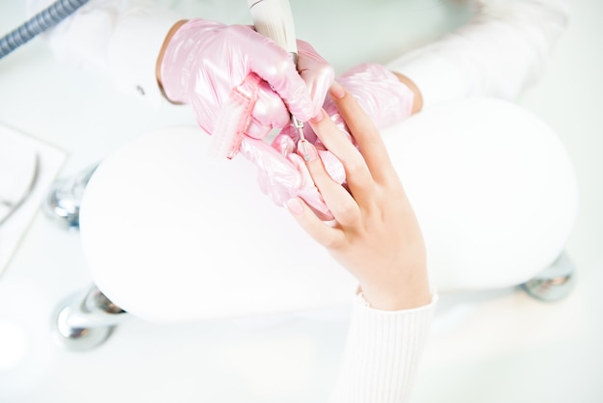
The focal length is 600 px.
(1) What's farther from the viewpoint: pixel (231, 182) or the pink latex glove located at (231, 64)?
Solution: pixel (231, 182)
(2) depth of the chrome metal leg located at (86, 320)
Report lengths in centimeters. Just the number.
Solution: 58.1
(3) As seen in the photo, which lies farther from the camera: the white hand rest cushion or pixel (57, 75)?
Solution: pixel (57, 75)
